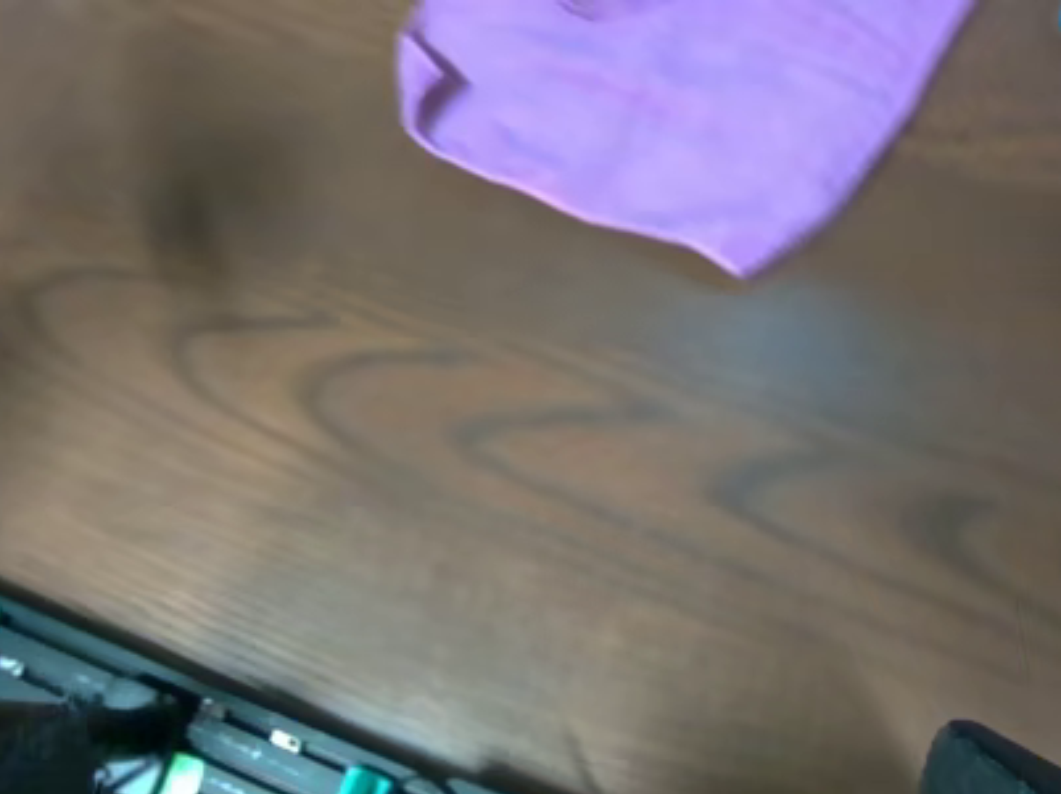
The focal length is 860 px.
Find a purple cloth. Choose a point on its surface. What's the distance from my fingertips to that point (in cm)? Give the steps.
Where the fingertips would meet: at (500, 785), depth ≈ 9.5 cm
Purple cloth: at (687, 117), depth ≈ 48.8 cm
Ahead = object depth - fingertip depth = 48.8 - 9.5 = 39.3 cm
Right of the fingertips ≈ 10.6 cm
Down from the fingertips ≈ -23.7 cm
Straight-line distance = √(ahead² + right² + down²) = √(39.3² + 10.6² + (-23.7)²) = 47.1 cm
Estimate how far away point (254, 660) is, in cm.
43.5
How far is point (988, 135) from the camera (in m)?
0.459
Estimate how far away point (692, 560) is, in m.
0.414
